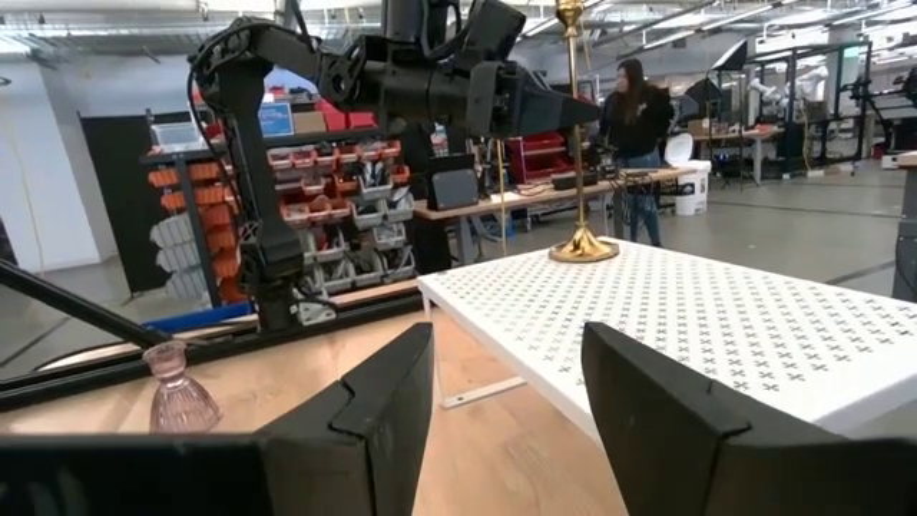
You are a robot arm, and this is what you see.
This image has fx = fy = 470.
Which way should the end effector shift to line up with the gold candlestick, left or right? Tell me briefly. The gold candlestick is positioned to the gripper's right.
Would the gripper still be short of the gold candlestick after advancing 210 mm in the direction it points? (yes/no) yes
